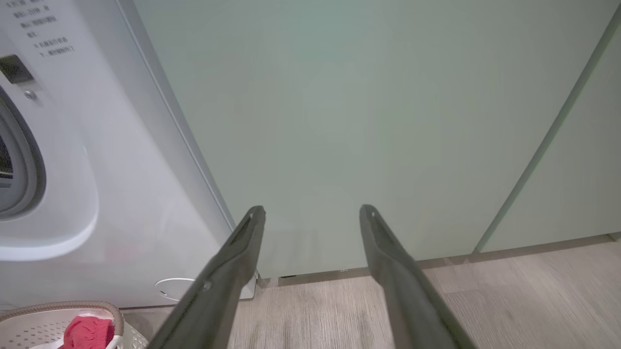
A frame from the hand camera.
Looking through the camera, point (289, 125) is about 25 cm away.
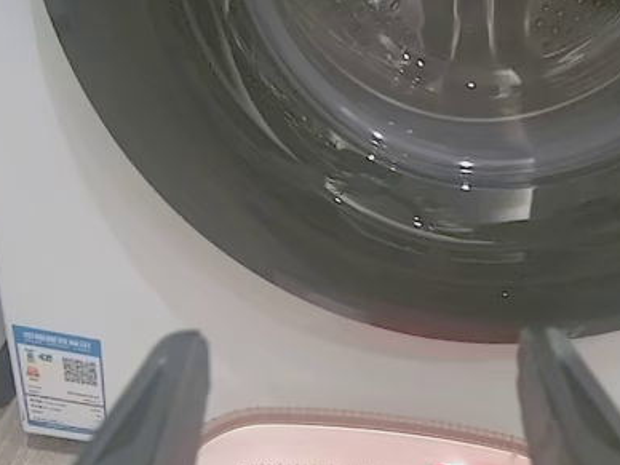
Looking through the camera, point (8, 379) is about 70 cm away.
